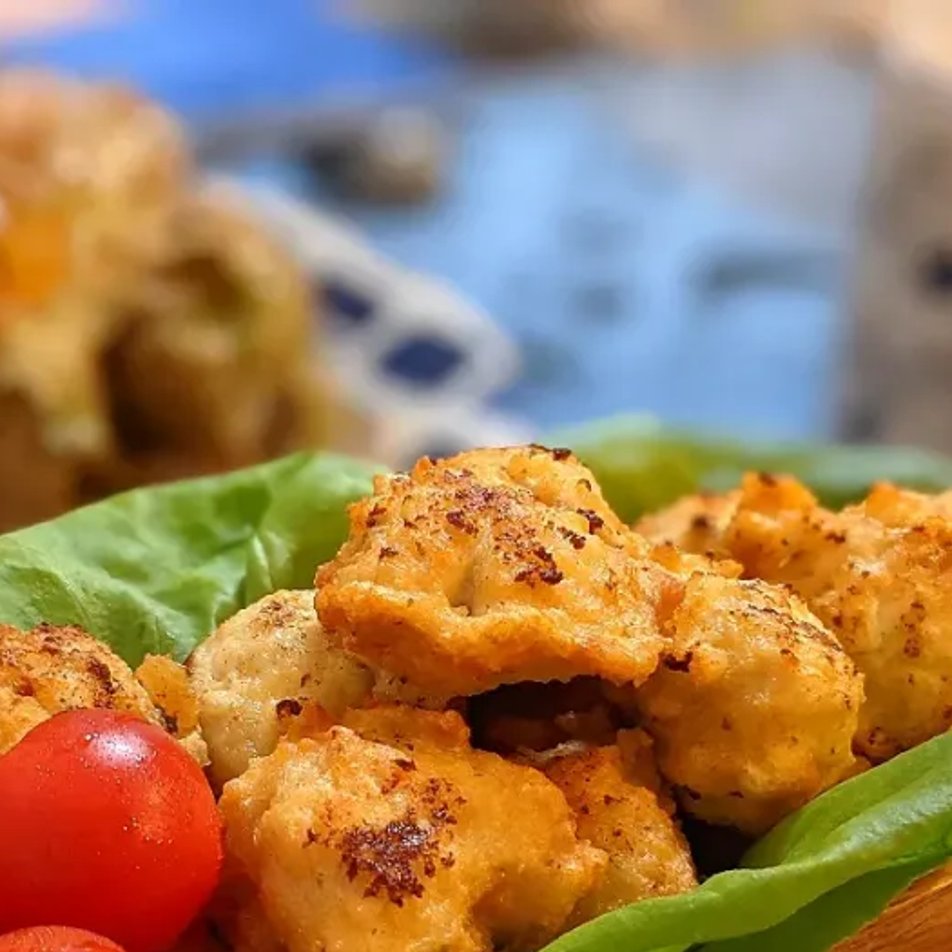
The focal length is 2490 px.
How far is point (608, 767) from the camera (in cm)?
27.2
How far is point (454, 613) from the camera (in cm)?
25.9
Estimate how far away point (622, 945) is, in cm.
25.2
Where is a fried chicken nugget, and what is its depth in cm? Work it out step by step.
Position in the image: (392, 864)
Opposite edges: (225, 882), (595, 849)
Apparent span = √((595 - 225)² + (882 - 849)²) = 371 px
Physical span ≈ 3.8 cm
Distance from the camera = focal length × physical span / apparent span = 2490 × 3.8 / 371 = 25.5 cm
